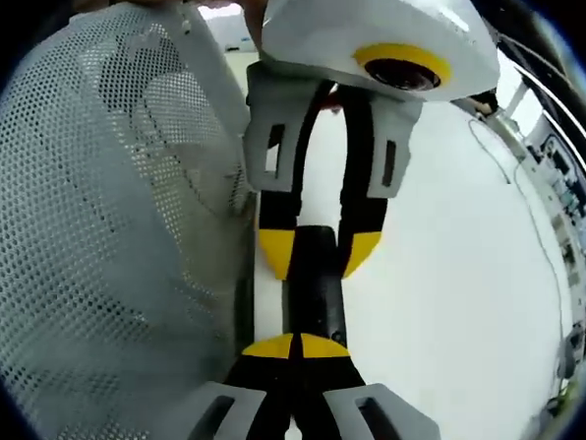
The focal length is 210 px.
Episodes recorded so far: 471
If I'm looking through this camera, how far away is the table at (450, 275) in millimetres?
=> 167 mm.
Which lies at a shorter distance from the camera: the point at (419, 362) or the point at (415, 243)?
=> The point at (419, 362).
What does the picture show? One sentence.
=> Two grippers with yellow fingertips meet around a long black object above a white surface, beside a pale mesh container.
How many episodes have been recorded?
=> 471 episodes
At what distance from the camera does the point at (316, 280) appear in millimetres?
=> 140 mm.
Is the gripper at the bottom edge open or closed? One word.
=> Closed
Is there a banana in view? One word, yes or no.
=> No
